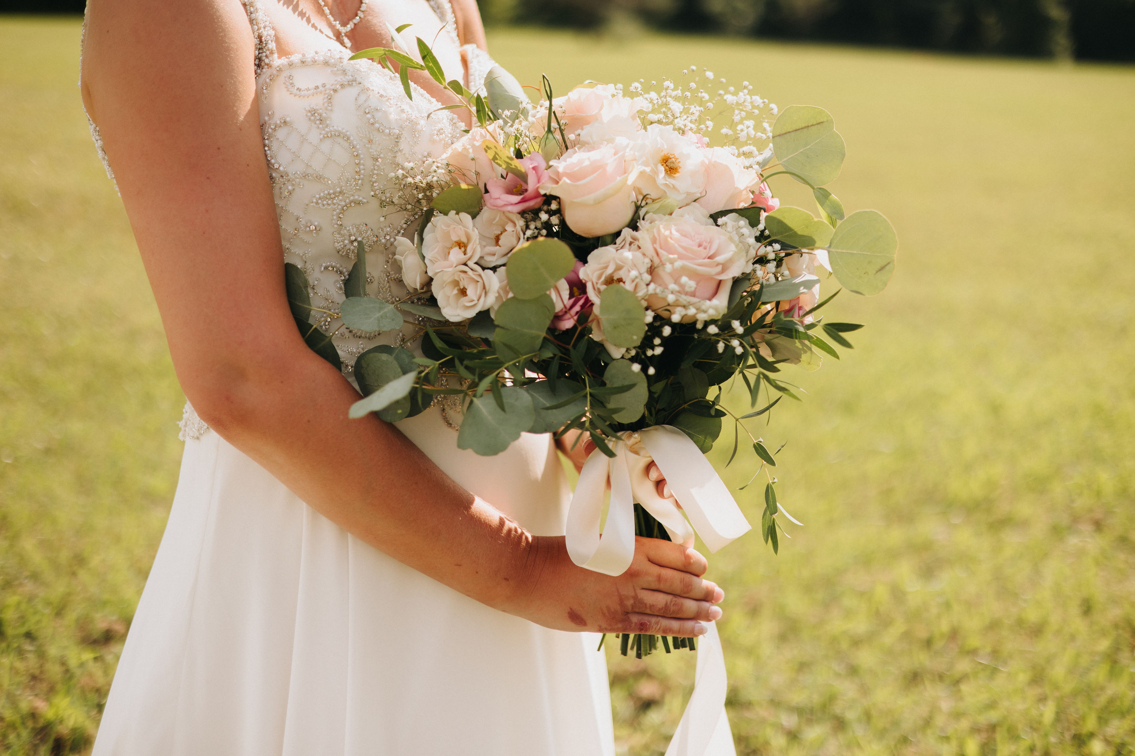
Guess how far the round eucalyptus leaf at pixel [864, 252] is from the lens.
~25.6 in.
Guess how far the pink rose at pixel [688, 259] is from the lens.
~23.5 in.
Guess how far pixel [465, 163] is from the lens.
~25.2 in.
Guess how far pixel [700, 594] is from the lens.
~27.8 in.
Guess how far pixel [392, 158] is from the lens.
~26.2 in.
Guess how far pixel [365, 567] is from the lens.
~26.9 in.
